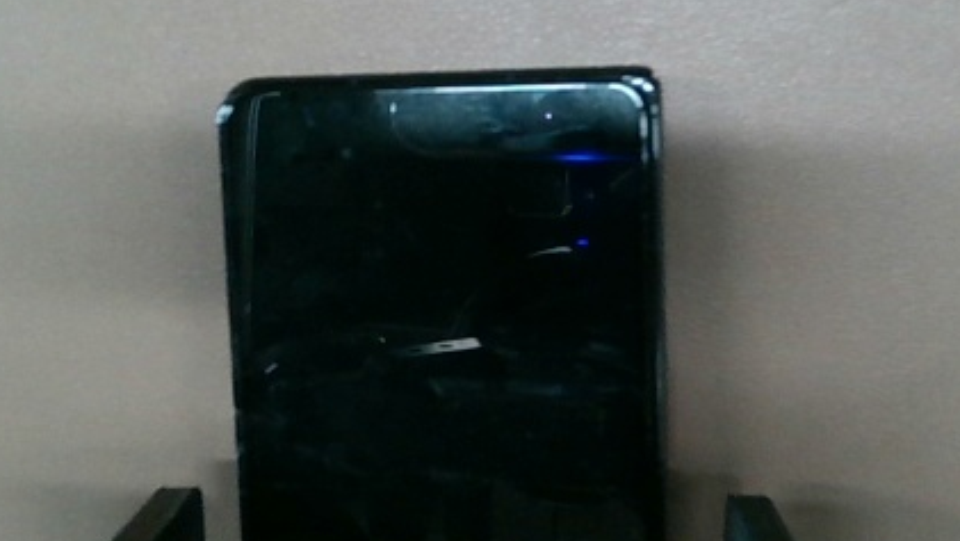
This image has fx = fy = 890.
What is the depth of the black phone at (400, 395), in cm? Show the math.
Real size ≈ 6.9 cm
Endpoints: (235, 398), (662, 391)
Size in the image = √((662 - 235)² + (398 - 391)²) = 427 px
Depth = focal length × real size / size in the image = 890 × 6.9 / 427 = 14.4 cm
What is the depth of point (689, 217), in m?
0.14
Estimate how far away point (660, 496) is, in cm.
14.2
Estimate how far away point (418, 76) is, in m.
0.14
